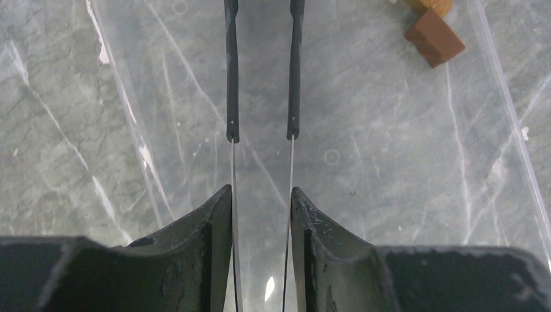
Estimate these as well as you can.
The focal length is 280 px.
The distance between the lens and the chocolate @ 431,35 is 18.2 centimeters.
